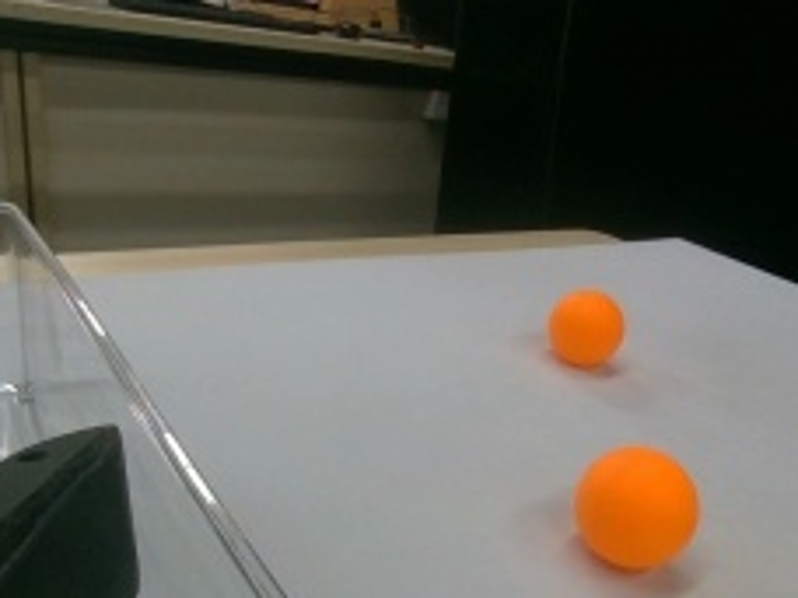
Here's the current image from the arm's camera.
How much jaw opening does the orange ball at (638, 501) require?
a. 3.8 cm b. 11.7 cm c. 2.2 cm d. 6.7 cm
a. 3.8 cm
From this vantage point, how far off is the orange ball at (638, 501)?
a. 23.6 cm b. 13.5 cm
a. 23.6 cm
